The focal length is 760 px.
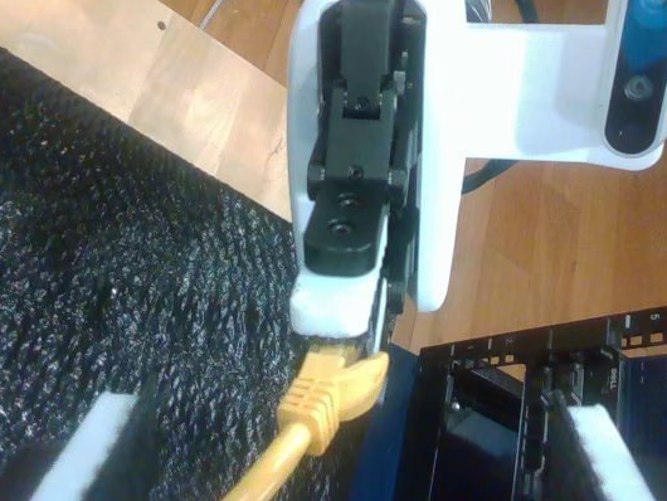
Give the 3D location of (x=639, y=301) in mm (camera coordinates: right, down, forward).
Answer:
(1020, 170, 2543)

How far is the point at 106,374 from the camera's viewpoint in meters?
0.495

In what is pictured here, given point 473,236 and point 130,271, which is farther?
point 473,236

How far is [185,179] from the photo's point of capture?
55.4 centimetres

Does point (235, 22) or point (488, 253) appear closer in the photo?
point (235, 22)

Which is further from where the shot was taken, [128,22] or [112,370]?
[128,22]

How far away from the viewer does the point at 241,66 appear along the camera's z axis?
73.2cm

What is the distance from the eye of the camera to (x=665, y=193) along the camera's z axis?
2.784 meters

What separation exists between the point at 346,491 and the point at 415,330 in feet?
4.212

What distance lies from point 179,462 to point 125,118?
0.963 feet

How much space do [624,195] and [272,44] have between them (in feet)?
4.625

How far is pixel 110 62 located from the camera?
0.653 meters

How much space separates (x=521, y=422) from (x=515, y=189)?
1704 millimetres

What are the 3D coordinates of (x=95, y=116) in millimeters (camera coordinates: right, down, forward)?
(-159, -90, 517)

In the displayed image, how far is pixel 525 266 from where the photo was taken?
218.5cm

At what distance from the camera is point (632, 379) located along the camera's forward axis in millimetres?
535

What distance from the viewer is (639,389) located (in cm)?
52.8

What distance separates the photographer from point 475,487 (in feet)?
2.339

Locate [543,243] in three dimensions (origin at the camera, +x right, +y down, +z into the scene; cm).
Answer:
(62.1, -2.0, 225.8)

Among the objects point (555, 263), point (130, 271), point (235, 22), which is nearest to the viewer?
point (130, 271)

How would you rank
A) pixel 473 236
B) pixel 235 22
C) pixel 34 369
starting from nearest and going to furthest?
pixel 34 369, pixel 235 22, pixel 473 236

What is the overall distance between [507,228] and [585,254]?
0.375 m

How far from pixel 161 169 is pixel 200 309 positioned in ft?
0.334
